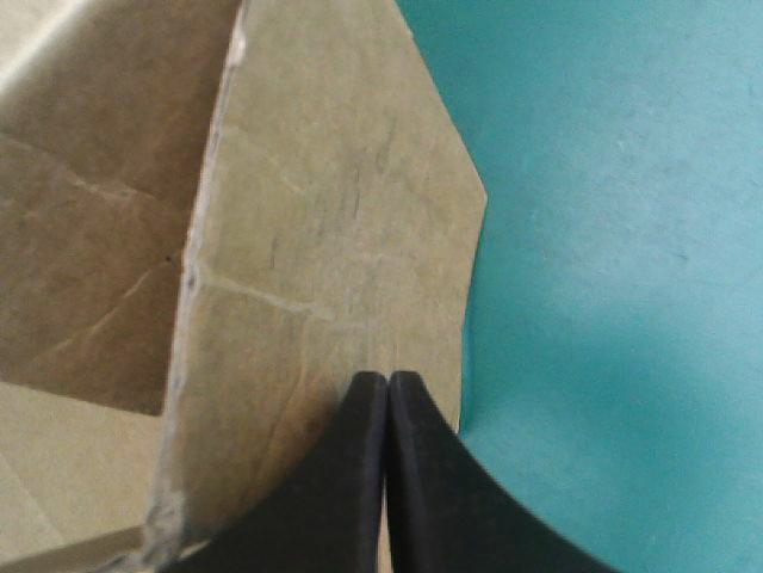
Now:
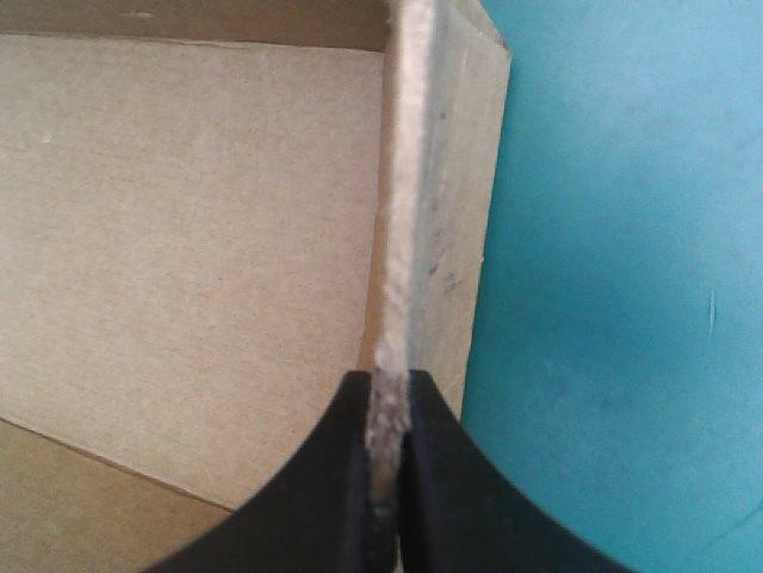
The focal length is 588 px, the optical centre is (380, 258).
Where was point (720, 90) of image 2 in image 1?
out of view
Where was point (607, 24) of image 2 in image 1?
out of view
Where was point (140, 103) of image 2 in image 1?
out of view
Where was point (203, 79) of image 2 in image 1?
out of view
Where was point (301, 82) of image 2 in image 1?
out of view
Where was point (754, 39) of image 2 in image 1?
out of view
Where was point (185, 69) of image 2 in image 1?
out of view
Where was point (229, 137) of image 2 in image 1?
out of view
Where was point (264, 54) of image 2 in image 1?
out of view
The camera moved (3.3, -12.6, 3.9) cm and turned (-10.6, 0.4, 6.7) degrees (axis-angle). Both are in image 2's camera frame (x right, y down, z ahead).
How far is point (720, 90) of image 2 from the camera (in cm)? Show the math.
In image 1: out of view, so can't triangulate
Estimated depth ≈ 15.6 cm
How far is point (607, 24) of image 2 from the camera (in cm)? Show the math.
In image 1: out of view, so can't triangulate
Estimated depth ≈ 16.4 cm
